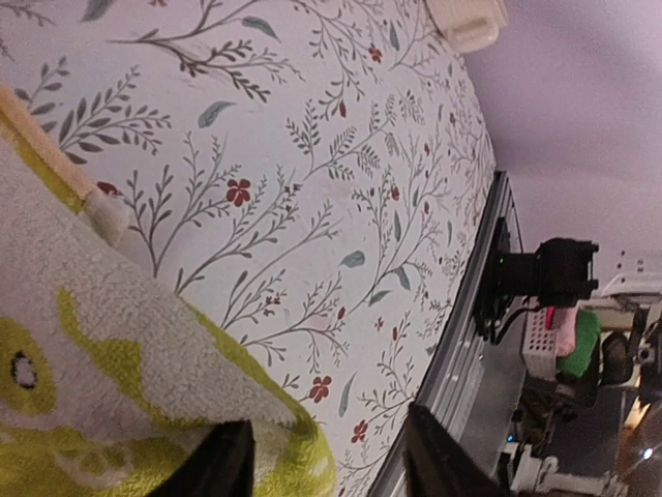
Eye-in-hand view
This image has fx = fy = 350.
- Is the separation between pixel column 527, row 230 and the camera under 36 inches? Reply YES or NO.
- YES
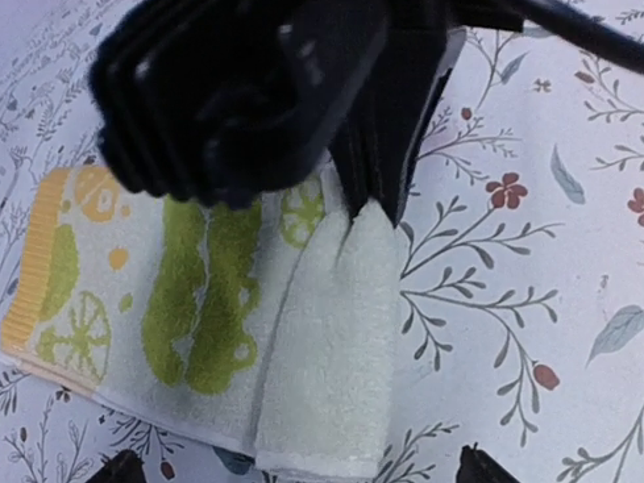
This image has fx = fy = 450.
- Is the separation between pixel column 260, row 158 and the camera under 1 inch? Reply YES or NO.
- NO
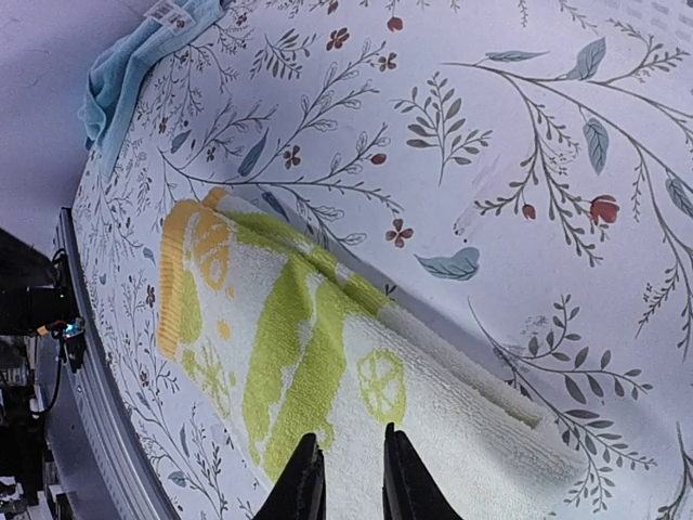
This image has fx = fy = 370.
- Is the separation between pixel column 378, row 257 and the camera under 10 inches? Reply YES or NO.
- YES
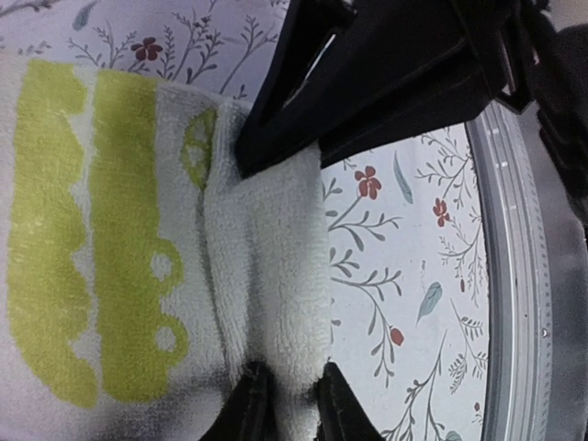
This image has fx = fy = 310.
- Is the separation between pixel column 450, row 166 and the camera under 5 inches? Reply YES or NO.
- NO
